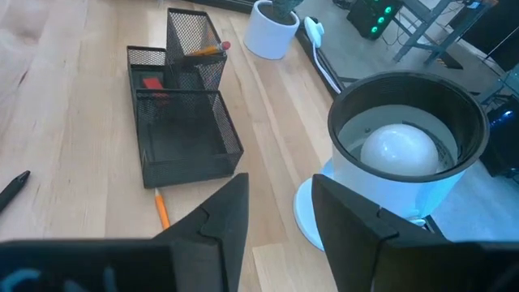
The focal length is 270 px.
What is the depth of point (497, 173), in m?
2.183
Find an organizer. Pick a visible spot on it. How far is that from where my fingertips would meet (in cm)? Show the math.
Where the fingertips would meet: at (284, 191), depth ≈ 10.9 cm
Organizer: at (190, 145), depth ≈ 33.6 cm
Forward = object depth - fingertip depth = 33.6 - 10.9 = 22.7 cm
Right of the fingertips ≈ -9.8 cm
Down from the fingertips ≈ -1.9 cm
Straight-line distance = √(forward² + right² + down²) = √(22.7² + (-9.8)² + (-1.9)²) = 24.8 cm
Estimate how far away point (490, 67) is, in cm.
387.8
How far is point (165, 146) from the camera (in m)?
0.324
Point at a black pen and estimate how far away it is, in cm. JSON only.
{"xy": [15, 186], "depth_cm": 24.0}
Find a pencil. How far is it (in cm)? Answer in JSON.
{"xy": [159, 199], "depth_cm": 28.0}
